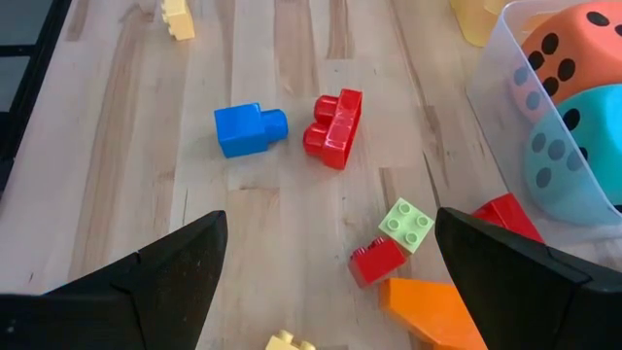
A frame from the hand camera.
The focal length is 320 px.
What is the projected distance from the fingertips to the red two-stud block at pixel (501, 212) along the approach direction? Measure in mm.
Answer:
112
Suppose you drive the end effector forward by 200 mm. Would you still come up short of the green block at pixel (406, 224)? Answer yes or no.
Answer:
no
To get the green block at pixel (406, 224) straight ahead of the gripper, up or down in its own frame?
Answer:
down
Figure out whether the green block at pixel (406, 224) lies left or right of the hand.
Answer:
right
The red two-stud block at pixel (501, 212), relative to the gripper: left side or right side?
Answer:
right
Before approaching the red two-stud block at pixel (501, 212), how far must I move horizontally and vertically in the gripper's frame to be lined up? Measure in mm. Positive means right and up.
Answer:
[131, -53]
